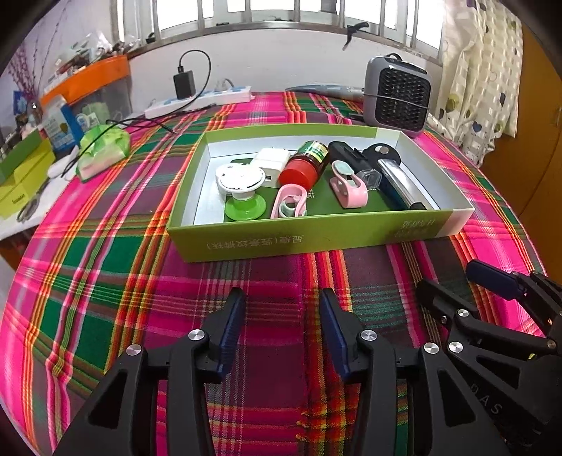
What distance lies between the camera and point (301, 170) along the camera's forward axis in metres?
0.161

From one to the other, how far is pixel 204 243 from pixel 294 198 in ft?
0.235

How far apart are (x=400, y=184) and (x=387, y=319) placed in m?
0.116

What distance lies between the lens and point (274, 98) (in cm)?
41.4

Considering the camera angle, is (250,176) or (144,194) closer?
(250,176)

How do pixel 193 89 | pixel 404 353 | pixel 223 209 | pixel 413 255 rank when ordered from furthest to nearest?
pixel 193 89
pixel 223 209
pixel 413 255
pixel 404 353

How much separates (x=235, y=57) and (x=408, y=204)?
24.75 inches

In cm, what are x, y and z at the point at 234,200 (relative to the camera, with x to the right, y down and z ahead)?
(-3.6, -3.0, 16.3)

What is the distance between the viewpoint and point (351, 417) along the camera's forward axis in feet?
0.263

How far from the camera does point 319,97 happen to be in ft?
1.412

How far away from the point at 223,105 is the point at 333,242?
41.4 centimetres

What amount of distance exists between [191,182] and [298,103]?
34.2cm

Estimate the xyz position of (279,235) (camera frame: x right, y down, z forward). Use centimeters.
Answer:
(0.0, -0.2, 12.8)

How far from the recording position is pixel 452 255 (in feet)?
0.474

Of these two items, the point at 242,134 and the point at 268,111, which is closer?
the point at 242,134

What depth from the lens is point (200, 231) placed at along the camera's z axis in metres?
0.118

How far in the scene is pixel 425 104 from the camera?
0.240 metres

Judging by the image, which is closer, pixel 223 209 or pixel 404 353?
pixel 404 353

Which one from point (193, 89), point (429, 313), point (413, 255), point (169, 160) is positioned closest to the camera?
point (429, 313)

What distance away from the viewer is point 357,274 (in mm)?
138

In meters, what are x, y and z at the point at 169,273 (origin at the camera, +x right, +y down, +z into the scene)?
(-0.078, 0.024, 0.137)

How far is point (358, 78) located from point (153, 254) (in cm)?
73.9

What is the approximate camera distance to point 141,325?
111mm
